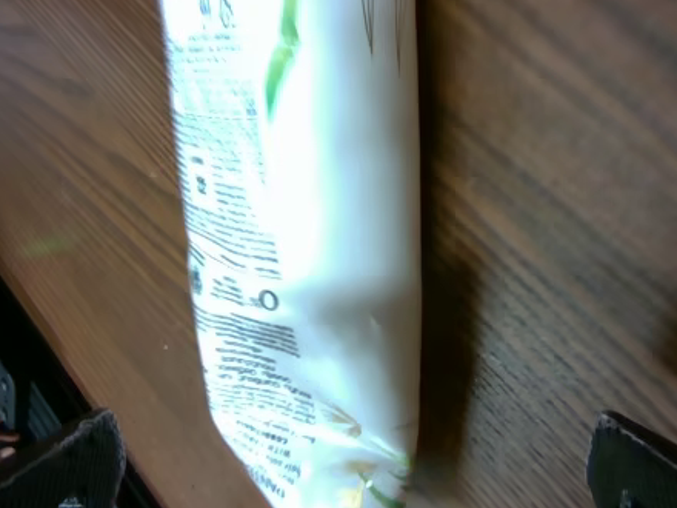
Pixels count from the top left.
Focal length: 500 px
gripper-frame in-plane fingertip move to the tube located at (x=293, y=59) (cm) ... left: 1.2; up: 6.5
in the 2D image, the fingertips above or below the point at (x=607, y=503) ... above
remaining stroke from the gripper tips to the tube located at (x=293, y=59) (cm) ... 3.8
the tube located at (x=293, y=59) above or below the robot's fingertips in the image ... above
